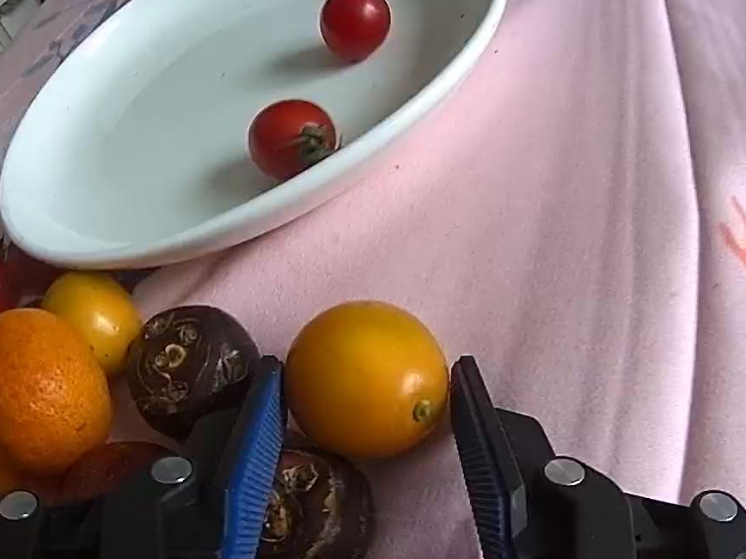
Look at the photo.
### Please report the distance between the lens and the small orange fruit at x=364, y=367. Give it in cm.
10.6 cm.

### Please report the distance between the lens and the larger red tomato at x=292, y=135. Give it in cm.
16.3 cm.

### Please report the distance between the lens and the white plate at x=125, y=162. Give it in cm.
23.4 cm.

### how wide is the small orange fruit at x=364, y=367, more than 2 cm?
Yes.

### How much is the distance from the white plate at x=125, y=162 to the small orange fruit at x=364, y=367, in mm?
184 mm.

